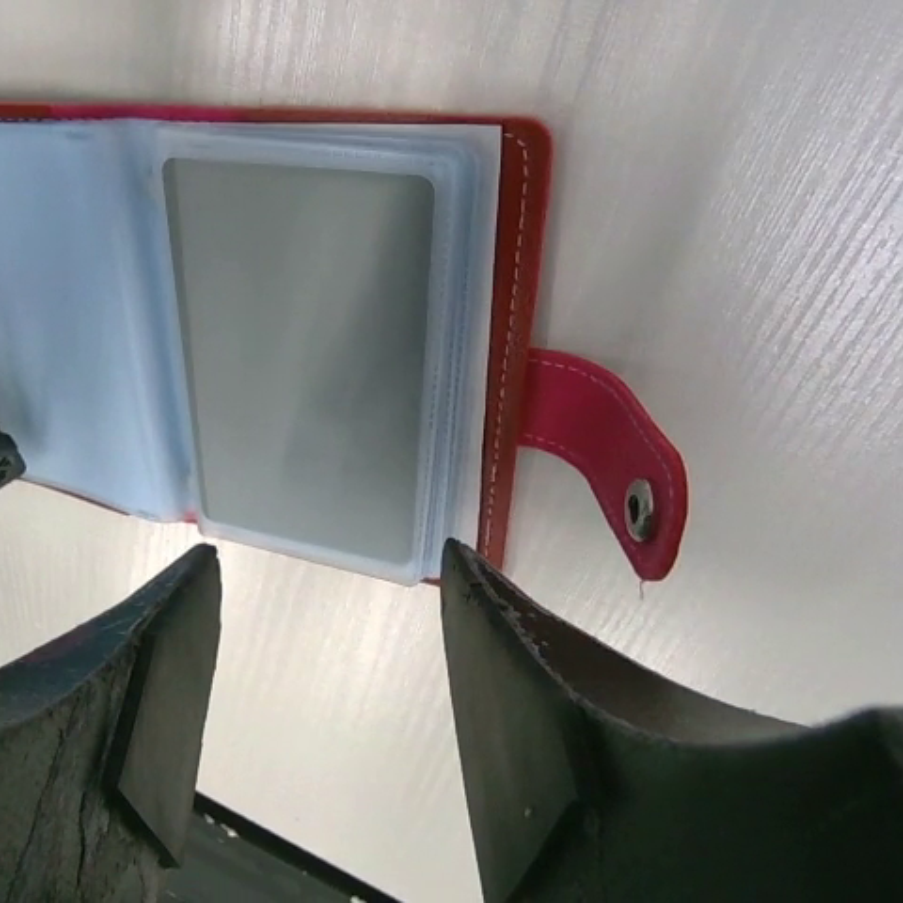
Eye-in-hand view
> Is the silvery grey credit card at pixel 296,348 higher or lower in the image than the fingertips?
higher
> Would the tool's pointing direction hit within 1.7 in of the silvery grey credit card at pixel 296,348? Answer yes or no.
yes
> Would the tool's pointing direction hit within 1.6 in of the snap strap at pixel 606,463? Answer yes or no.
no
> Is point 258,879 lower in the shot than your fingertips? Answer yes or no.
yes
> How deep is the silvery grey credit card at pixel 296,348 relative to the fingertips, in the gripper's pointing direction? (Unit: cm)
3.7
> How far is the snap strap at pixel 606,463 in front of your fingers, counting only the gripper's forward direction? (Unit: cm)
0.5
